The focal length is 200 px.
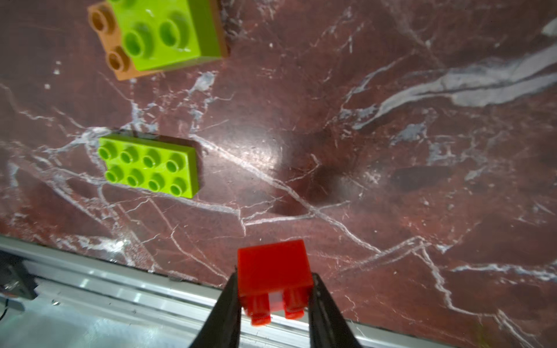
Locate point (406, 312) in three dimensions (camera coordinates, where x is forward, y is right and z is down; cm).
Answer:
(15.3, 10.4, 10.4)

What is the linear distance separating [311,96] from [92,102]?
0.468ft

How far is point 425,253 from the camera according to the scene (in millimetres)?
127

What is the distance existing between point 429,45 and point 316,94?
5.0cm

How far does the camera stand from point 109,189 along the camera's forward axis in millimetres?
160

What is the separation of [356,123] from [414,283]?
119mm

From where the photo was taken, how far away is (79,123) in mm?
138

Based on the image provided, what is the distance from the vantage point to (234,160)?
12.7 centimetres

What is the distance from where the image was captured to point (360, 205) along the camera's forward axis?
12.2 cm

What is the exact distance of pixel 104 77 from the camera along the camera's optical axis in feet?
0.395

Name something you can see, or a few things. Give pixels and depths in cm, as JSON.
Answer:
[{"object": "small red brick", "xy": [273, 268], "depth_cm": 8.4}]

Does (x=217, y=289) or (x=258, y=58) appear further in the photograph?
(x=217, y=289)

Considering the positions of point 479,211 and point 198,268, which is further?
point 198,268

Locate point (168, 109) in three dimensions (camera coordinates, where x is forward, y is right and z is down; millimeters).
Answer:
(121, -65, -35)

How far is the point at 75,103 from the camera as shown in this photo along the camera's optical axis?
0.132 meters

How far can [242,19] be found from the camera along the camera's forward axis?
94mm

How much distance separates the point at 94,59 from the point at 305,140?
0.439ft

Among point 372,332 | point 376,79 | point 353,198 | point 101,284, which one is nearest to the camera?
point 376,79
